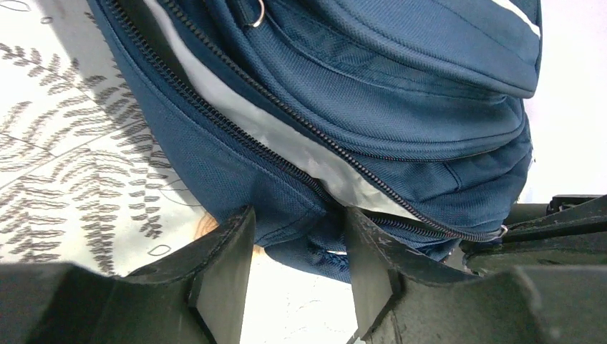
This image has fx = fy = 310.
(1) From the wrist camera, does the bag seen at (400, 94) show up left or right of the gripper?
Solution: Right, I think.
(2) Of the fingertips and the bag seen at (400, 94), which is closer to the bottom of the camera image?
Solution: The fingertips are nearer the bottom of the camera image than the bag seen at (400, 94).
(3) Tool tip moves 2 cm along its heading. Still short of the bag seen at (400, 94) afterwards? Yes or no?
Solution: yes
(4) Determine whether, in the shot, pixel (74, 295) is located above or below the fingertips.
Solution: In the shot, pixel (74, 295) is below the fingertips.
